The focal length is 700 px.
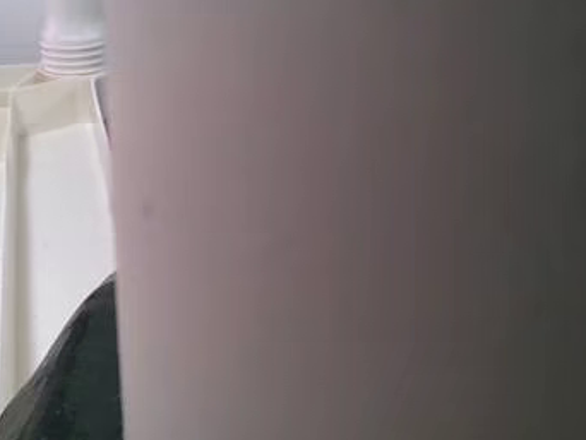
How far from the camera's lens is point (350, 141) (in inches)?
2.01

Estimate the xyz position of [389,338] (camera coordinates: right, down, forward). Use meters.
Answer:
(0.008, 0.010, 0.057)

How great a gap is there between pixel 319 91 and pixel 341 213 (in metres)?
0.010

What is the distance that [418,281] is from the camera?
0.056m

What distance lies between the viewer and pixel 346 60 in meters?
0.048

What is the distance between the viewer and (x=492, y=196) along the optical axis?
53mm

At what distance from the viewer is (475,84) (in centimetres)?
5.1

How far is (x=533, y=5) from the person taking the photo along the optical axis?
0.049 metres

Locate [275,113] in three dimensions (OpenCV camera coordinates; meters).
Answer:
(-0.001, -0.007, 0.047)

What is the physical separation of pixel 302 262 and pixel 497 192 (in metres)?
0.016

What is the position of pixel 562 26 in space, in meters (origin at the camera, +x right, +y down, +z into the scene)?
(0.019, -0.014, 0.050)

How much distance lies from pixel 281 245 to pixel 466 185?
0.049ft

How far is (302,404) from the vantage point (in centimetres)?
5.8

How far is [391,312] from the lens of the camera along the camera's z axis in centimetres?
5.7

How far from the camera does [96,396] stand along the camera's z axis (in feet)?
0.221
